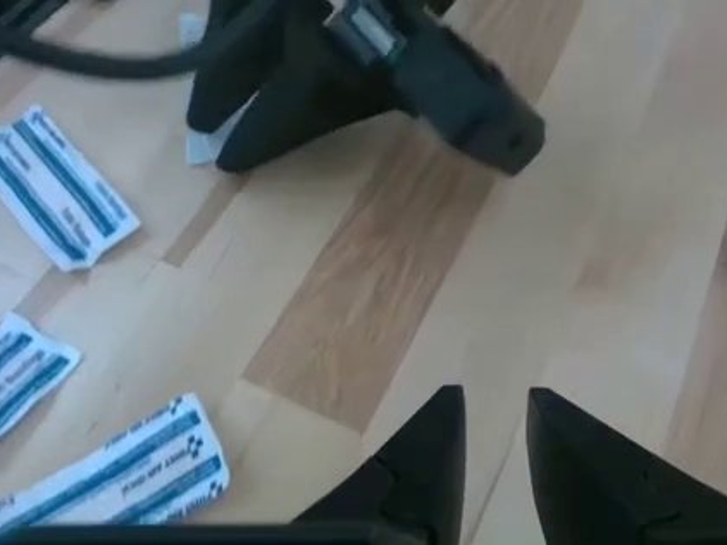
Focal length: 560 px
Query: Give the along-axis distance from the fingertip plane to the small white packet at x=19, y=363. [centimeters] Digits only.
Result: 7.1
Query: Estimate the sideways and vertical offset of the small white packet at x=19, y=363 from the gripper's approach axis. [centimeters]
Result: 15.1 to the left, 2.5 down
